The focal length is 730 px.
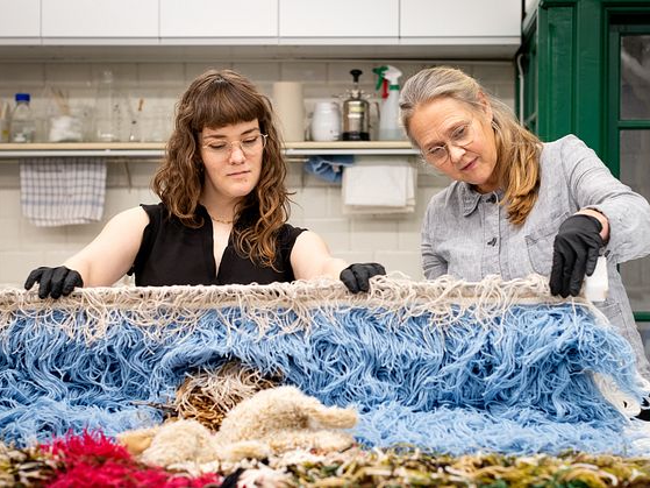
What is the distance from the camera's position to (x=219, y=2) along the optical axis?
2.80 m

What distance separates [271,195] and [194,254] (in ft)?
0.69

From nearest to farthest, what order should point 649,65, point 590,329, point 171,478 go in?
point 171,478 < point 590,329 < point 649,65

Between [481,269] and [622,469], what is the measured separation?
28.9 inches

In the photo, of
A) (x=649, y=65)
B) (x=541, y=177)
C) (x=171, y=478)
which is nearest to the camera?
(x=171, y=478)

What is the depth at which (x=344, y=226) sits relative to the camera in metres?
3.18

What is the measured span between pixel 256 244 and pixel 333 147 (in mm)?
1413

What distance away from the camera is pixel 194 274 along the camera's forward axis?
1.56 meters

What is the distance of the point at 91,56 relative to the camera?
3.11 meters

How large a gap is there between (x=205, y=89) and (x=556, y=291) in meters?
0.83

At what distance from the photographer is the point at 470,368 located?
3.68 feet

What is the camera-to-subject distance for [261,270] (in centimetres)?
156

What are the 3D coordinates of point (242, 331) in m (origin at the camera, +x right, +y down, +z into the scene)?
(-0.13, 0.14, 1.15)

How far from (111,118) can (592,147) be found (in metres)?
1.97

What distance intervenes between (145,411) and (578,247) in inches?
27.6

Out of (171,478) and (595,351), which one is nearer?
(171,478)

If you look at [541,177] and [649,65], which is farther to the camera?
[649,65]

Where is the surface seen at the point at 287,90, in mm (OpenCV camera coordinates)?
(-151, -624, 2961)

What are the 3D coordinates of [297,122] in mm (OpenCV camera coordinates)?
(-113, -492, 2963)

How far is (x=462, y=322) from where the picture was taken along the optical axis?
3.68 feet

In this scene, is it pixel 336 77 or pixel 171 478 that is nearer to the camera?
pixel 171 478

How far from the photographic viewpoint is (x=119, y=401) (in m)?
1.20

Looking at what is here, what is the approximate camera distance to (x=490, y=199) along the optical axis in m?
1.59
